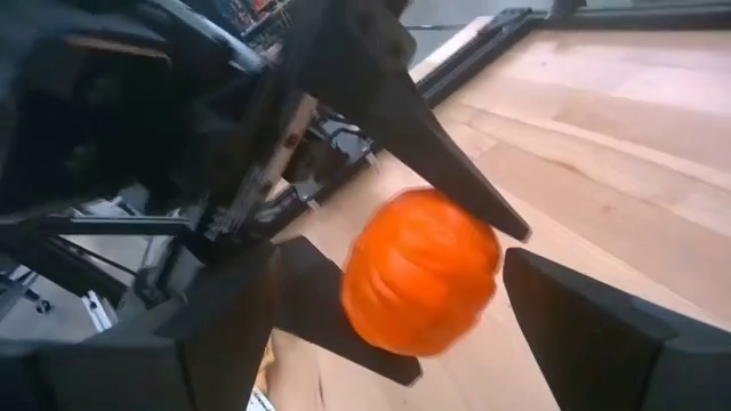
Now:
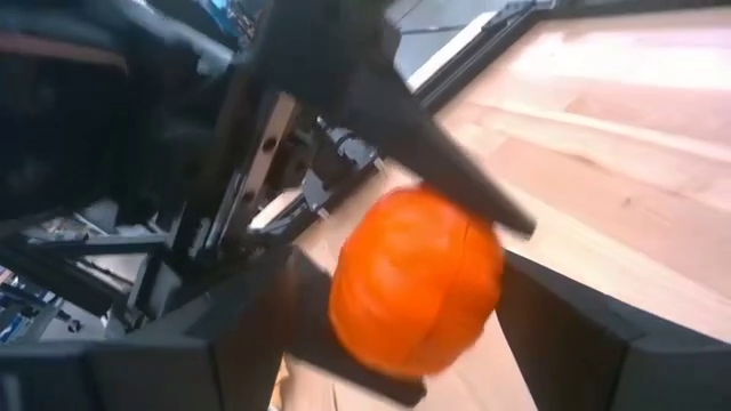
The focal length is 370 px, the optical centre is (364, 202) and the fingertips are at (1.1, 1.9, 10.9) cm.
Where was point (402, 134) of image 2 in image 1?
[419, 137]
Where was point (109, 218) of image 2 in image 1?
[139, 202]
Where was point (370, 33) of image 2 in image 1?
[393, 46]
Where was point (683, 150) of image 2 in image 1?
[658, 163]
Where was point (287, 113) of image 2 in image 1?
[308, 112]
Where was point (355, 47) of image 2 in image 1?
[383, 59]
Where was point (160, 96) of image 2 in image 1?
[196, 91]
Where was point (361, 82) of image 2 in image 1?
[386, 91]
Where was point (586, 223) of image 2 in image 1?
[568, 227]
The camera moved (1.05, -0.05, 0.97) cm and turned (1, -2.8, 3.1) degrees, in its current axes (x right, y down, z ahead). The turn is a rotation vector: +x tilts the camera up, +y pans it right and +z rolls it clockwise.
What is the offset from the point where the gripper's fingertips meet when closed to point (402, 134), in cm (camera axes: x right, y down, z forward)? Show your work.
In image 1: (419, 137)
Lens distortion: small
Corrected for the turn = (419, 137) rotated by (-1, 2.8, -3.1) degrees = (434, 140)
Parallax in x = 434 - 402 = 32 px
Pixels from centre = 434 - 364 = 70 px
Depth = (focal length * move right - pixels from centre * move ahead) / parallax = (370 * 1.05 - 70 * 0.97) / 32 = (388.5 - 67.9) / 32 = 320.6 / 32 = 10.0 cm
Right of the camera = (x - centre x) * depth / focal length = (402 - 364) * 10.0 / 370 = 1.0 cm
Down from the camera = (y - centre y) * depth / focal length = (134 - 202) * 10.0 / 370 = -1.8 cm
Offset = (right, down, depth) - fingertips = (1.0, -1.8, 10.0) - (1.1, 1.9, 10.9) = (-0.1, -3.7, -0.9) cm
Would closing now pinch that exact spot? no
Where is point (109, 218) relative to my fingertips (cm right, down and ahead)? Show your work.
In image 1: (139, 202)
Lens distortion: small
Corrected for the turn = (139, 202) rotated by (-1, 2.8, -3.1) degrees = (163, 220)
Parallax in x = 163 - 109 = 54 px
Pixels from centre = 163 - 364 = -201 px
Depth = (focal length * move right - pixels from centre * move ahead) / parallax = (370 * 1.05 - (-201) * 0.97) / 54 = (388.5 - (-194.97)) / 54 = 583.47 / 54 = 10.8 cm
Right of the camera: about -7.6 cm
Down from the camera: about 0.5 cm
Offset = (right, down, depth) - fingertips = (-7.6, 0.5, 10.8) - (1.1, 1.9, 10.9) = (-8.7, -1.4, -0.1) cm
Would closing now pinch that exact spot? no
